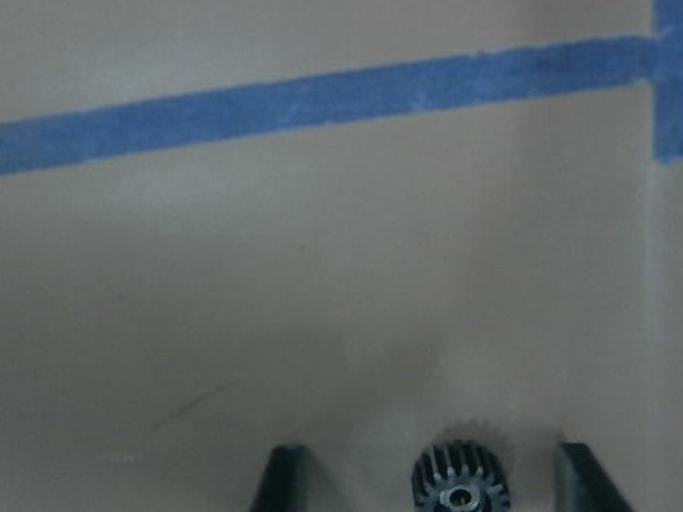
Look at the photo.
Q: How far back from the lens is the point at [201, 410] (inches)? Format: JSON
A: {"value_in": 5.8}
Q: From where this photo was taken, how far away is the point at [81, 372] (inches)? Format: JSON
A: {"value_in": 5.7}
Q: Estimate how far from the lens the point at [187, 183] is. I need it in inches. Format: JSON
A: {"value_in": 5.2}
